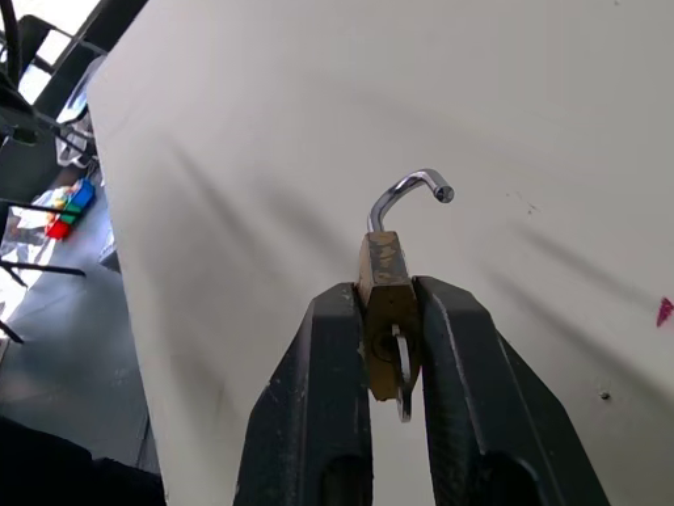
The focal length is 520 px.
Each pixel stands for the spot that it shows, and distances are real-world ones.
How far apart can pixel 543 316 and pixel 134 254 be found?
0.870 feet

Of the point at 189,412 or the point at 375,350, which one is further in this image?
the point at 189,412

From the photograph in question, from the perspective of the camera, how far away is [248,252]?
241mm

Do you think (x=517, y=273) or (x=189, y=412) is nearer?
(x=517, y=273)

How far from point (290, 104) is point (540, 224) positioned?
0.558 feet

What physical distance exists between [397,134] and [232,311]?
0.10 m

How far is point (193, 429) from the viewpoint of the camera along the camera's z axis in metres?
0.21

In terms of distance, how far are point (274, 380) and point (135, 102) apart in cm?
48.1

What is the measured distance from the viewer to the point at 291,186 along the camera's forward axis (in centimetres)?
24.1

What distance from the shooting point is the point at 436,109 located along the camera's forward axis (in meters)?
0.20

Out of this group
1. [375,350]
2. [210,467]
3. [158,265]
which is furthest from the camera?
[158,265]

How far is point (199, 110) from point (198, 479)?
10.02 inches

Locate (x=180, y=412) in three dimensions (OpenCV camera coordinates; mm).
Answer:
(-67, 69, 221)

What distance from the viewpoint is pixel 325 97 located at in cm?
25.7

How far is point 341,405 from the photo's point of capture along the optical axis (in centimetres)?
6.4

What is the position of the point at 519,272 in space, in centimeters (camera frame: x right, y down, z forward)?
(5.2, 0.5, 14.6)

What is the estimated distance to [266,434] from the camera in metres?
0.07

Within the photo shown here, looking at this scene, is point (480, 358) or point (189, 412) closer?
point (480, 358)

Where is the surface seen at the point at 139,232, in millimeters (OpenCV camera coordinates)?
(-130, -13, 339)

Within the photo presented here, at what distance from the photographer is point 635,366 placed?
118 millimetres

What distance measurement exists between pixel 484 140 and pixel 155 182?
0.25 meters

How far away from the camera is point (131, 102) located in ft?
1.62

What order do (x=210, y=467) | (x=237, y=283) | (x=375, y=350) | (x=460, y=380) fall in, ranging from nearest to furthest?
1. (x=460, y=380)
2. (x=375, y=350)
3. (x=210, y=467)
4. (x=237, y=283)
